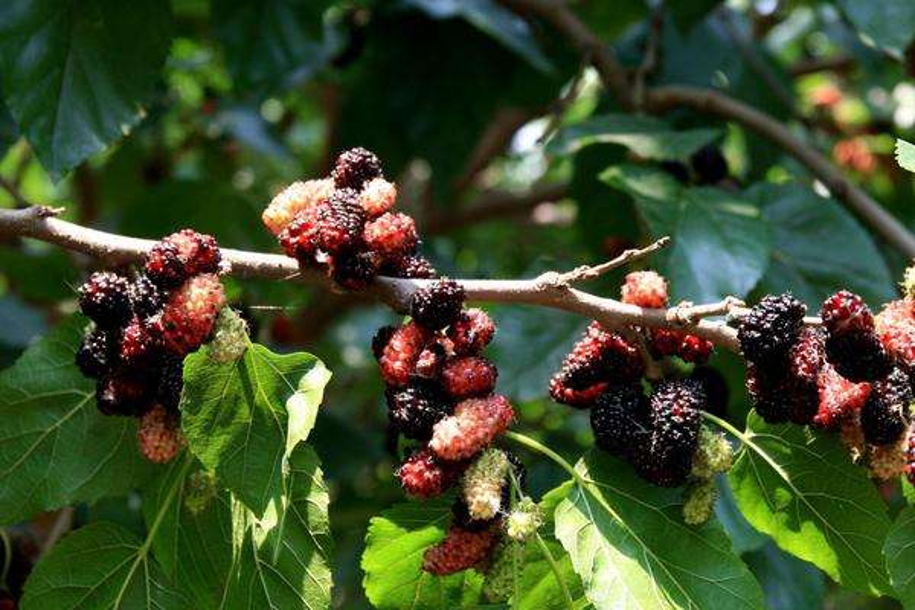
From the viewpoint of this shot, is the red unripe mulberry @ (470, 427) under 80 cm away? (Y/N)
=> Y.
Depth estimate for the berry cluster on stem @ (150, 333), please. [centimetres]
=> 39.8 cm.
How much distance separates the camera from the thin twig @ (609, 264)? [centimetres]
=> 38.7 cm.
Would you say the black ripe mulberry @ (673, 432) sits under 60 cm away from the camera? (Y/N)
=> Y.
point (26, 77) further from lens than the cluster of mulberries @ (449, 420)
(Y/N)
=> Y.
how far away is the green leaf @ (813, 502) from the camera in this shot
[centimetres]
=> 41.2 cm.
